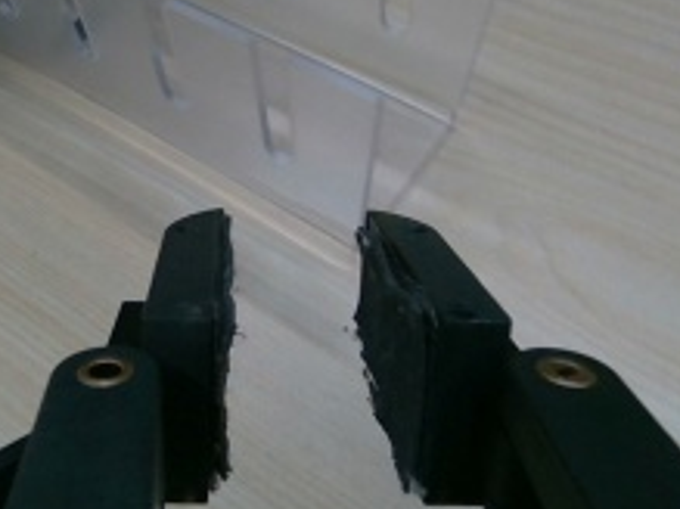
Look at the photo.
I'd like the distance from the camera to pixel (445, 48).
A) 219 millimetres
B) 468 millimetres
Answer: A
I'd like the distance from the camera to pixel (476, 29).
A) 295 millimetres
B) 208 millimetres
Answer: B
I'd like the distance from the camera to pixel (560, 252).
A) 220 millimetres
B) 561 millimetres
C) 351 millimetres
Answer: A
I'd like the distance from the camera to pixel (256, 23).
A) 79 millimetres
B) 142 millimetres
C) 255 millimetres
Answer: C
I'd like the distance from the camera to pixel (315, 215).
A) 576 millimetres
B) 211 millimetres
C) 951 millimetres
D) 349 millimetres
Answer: B
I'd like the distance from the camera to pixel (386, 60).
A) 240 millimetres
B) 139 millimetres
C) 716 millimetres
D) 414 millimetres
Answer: A
